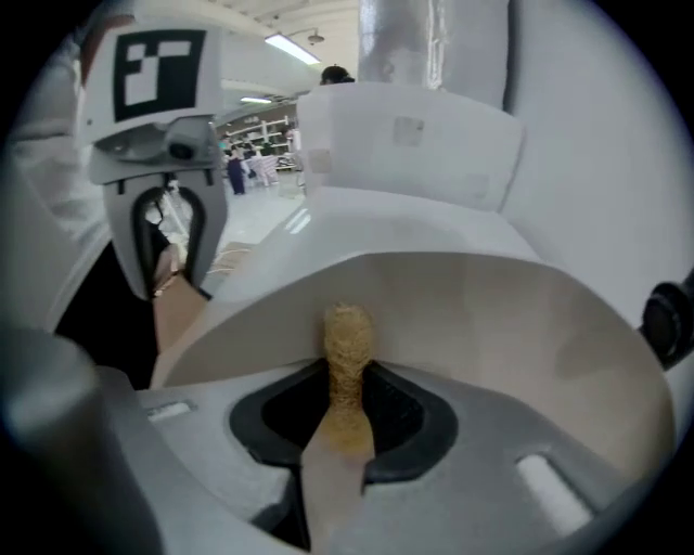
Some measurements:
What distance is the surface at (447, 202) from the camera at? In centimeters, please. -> 33.8 centimeters
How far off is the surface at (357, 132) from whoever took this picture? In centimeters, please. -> 29.0 centimeters
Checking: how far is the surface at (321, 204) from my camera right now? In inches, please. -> 11.1 inches
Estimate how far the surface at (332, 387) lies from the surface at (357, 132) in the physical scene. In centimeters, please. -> 43.7 centimeters
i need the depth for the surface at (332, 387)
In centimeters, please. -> 9.4 centimeters
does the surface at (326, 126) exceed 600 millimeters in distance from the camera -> no
